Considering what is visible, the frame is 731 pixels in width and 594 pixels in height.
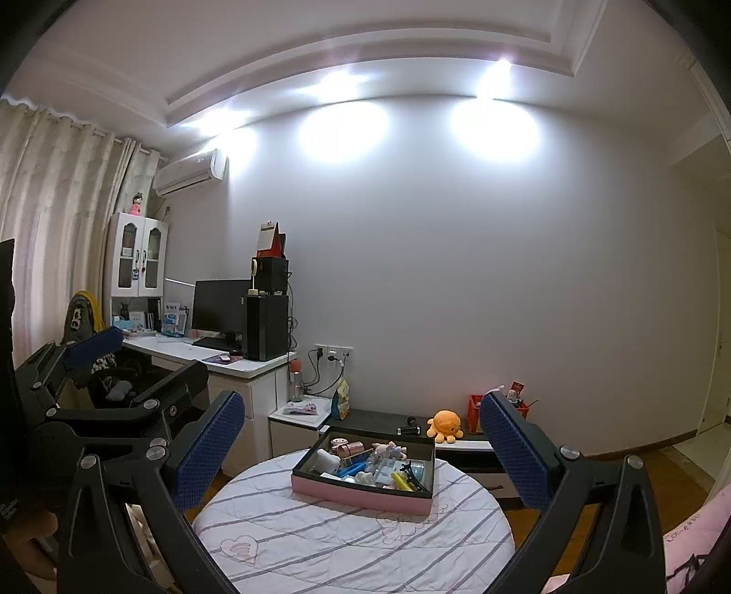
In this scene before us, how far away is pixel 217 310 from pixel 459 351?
1.560 m

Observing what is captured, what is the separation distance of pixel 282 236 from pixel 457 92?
1563 mm

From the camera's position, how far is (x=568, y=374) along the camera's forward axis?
137.0 cm

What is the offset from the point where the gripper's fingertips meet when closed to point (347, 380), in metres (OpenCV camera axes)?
(-0.075, 0.375, 1.569)

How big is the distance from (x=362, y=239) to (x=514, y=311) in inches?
39.12

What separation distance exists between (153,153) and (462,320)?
3124 mm

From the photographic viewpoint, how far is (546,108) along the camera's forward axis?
128.2 cm

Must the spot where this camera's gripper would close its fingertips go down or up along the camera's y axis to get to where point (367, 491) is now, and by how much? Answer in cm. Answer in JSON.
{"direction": "down", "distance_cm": 29.0}

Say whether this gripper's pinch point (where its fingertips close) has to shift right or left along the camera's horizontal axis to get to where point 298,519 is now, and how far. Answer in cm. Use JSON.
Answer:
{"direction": "left", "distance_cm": 11.0}

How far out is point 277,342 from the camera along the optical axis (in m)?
1.588

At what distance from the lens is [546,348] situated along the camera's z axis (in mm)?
1410

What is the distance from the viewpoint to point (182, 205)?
2.046 meters

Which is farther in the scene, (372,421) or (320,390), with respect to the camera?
(320,390)

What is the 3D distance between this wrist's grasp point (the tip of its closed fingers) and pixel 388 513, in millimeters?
452

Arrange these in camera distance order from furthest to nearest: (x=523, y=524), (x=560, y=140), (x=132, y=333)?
(x=132, y=333), (x=560, y=140), (x=523, y=524)

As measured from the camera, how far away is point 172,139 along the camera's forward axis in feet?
5.999

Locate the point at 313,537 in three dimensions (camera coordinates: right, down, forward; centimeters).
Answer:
(-7.6, 37.0, 35.1)

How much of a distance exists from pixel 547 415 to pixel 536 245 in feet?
3.466

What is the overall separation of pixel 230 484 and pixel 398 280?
1.361 metres

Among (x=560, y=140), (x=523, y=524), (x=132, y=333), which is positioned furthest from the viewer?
(x=132, y=333)

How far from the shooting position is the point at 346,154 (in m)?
1.652

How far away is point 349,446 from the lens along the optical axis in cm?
61.3

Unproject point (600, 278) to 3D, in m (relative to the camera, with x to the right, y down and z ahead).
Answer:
(1.529, -0.221, 1.294)

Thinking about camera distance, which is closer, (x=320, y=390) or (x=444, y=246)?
(x=444, y=246)

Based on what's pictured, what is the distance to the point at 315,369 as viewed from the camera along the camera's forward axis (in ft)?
5.680

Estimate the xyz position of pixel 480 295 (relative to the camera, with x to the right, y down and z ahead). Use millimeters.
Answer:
(687, -102, 1501)
